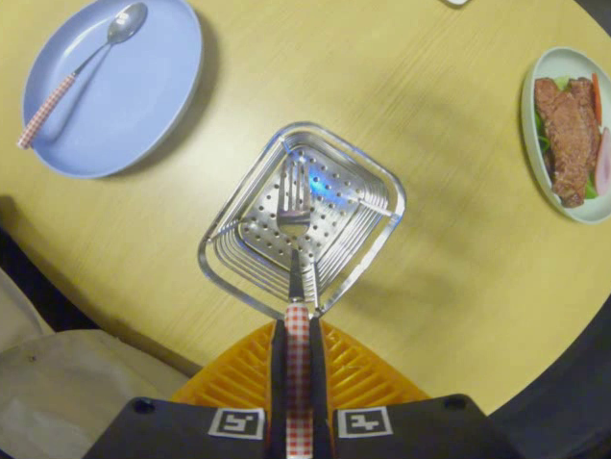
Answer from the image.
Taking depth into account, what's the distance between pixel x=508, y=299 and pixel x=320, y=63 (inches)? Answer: 12.8 inches.
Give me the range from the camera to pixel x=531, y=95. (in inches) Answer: 7.8 inches.
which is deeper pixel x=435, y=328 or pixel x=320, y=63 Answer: Pixel x=435, y=328.
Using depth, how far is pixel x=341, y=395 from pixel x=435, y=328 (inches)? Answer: 9.2 inches.
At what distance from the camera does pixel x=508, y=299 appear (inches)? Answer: 10.9 inches.
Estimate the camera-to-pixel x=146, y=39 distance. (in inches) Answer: 8.5 inches.
